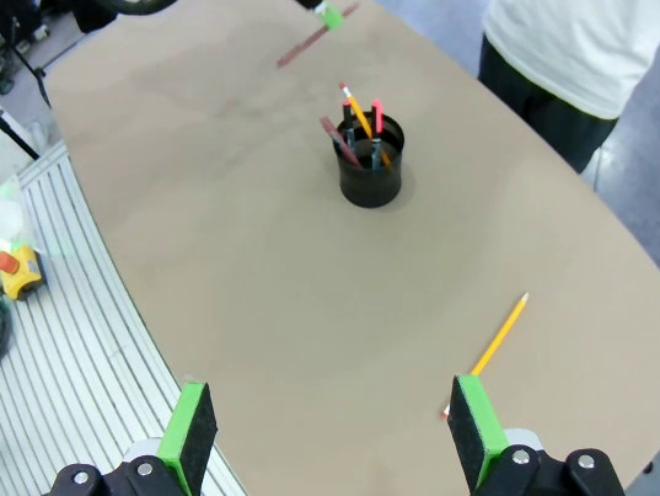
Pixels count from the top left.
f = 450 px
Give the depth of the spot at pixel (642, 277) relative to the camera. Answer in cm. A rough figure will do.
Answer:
51 cm
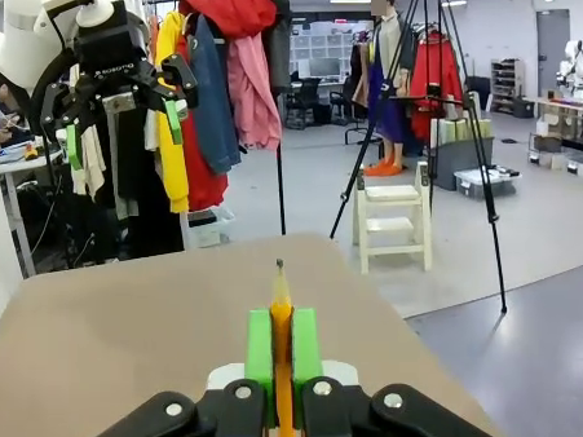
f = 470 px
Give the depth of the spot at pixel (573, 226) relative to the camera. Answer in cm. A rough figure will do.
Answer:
313 cm
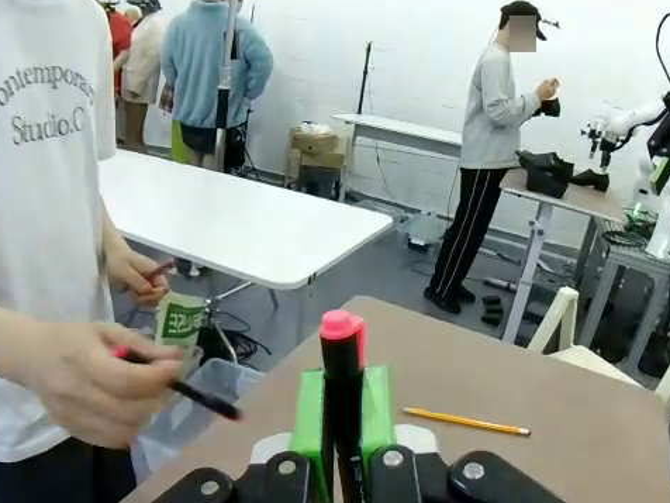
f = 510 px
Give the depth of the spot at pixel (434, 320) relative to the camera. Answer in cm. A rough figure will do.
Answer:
91 cm
